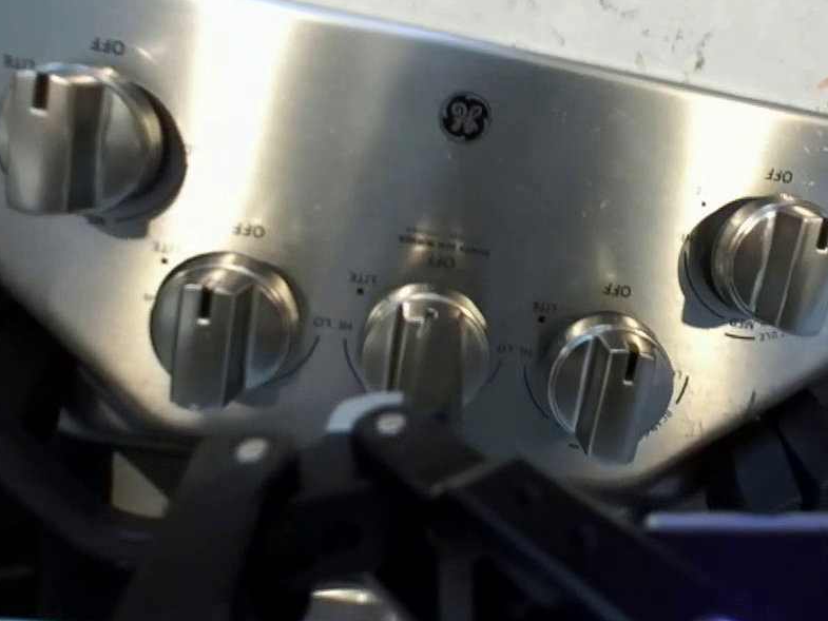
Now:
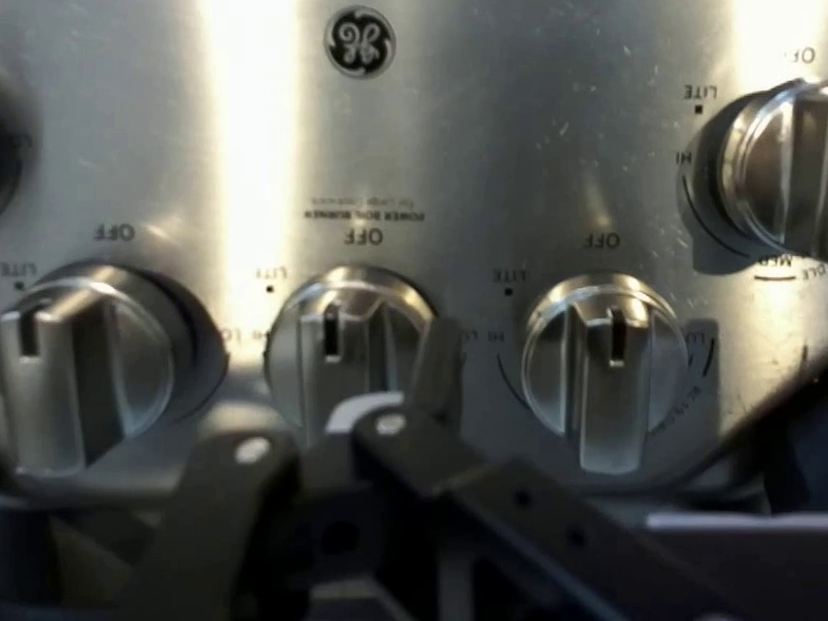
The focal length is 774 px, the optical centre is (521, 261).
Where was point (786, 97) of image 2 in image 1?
[771, 209]
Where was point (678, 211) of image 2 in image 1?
[677, 277]
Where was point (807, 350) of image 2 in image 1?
[755, 394]
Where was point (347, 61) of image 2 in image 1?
[453, 130]
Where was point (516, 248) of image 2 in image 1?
[552, 286]
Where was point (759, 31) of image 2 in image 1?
[755, 154]
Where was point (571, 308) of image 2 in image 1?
[595, 337]
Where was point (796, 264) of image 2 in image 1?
[757, 328]
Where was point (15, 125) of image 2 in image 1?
[191, 138]
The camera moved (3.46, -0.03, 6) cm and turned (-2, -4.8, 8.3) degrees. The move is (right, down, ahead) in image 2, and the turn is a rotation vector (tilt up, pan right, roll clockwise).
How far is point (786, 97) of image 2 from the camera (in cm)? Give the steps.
Match in image 1: (771, 209)
Lens distortion: small
Corrected for the turn = (771, 209) rotated by (2, 4.8, -8.3) degrees = (833, 138)
Disparity in x = 833 − 786 = 47 px
Pixels from centre = 833 − 521 = 312 px
Depth = (focal length × move right − pixels from centre × move ahead) ÷ disparity = (774 × 3.46 − 312 × 6) ÷ 47 = (2678.04 − 1872) ÷ 47 = 806.04 ÷ 47 = 17.1 cm
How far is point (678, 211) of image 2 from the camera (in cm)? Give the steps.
Match in image 1: (677, 277)
Lens distortion: small
Corrected for the turn = (677, 277) rotated by (2, 4.8, -8.3) degrees = (744, 222)
Disparity in x = 744 − 678 = 66 px
Pixels from centre = 744 − 521 = 223 px
Depth = (focal length × move right − pixels from centre × move ahead) ÷ disparity = (774 × 3.46 − 223 × 6) ÷ 66 = (2678.04 − 1338) ÷ 66 = 1340.04 ÷ 66 = 20.3 cm
